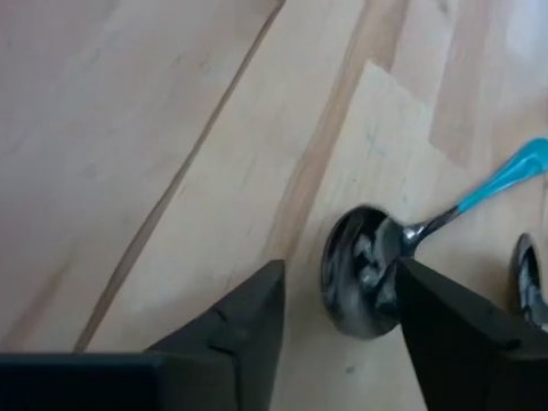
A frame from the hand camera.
Which of the spot at pixel (489, 345) and the spoon @ (368, 274) is the camera farther from? Return JSON. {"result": "spoon @ (368, 274)"}
Estimate depth: the spot at pixel (120, 284). Report lengths in cm. Return JSON. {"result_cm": 10.2}
How long would a straight line from the spoon @ (368, 274) to the spot at pixel (306, 137) be? Report lengths in cm. Return JSON. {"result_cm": 5.8}
Which of the spot at pixel (131, 142) or the spot at pixel (228, 21) is the shorter distance from the camera? Return JSON. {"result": "spot at pixel (131, 142)"}
What is the Euclidean distance between the spot at pixel (129, 43) and the spot at pixel (228, 21)? Report lengths in cm. Return JSON. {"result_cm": 3.8}
Say how far the spot at pixel (120, 284) is from the spot at pixel (131, 142). Report lengths in cm. Return JSON. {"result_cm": 4.1}
What's the as-the-crow-flies distance from the spot at pixel (489, 345) to the spot at pixel (178, 277)? Report lengths in cm. Return JSON. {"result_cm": 8.1}
Need the closer of the spot at pixel (306, 137) and the spot at pixel (178, 277) to the camera. Return JSON. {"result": "spot at pixel (178, 277)"}
